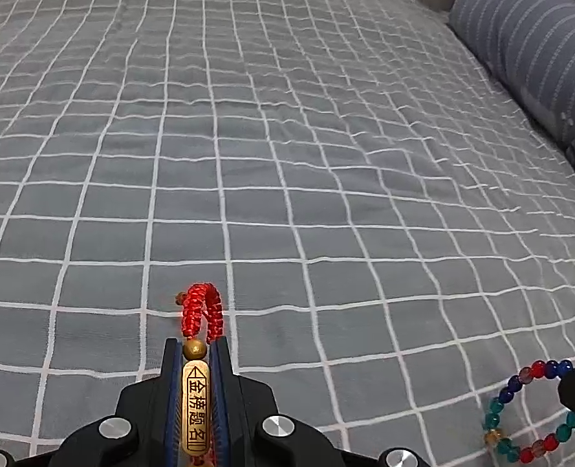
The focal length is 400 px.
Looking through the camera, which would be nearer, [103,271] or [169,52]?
[103,271]

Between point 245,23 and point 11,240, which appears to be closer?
point 11,240

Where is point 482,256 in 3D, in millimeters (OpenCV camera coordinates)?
(174, 17, 321)

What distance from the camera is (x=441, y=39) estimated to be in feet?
2.621

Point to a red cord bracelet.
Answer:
(202,310)

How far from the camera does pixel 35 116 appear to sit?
31.4 cm

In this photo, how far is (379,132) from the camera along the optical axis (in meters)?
0.439

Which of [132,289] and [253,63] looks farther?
[253,63]

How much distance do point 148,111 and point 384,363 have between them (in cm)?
30.3

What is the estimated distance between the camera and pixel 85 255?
217 millimetres

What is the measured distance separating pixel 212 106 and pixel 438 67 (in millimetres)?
529

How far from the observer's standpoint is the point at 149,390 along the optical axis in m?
0.084

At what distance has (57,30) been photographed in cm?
47.7

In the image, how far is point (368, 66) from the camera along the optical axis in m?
0.592

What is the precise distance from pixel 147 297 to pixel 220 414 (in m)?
0.145

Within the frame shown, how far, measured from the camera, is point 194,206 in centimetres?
27.4

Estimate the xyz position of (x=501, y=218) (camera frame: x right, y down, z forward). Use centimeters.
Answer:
(23.4, -1.9, 38.5)

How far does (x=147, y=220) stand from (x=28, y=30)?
48.6cm
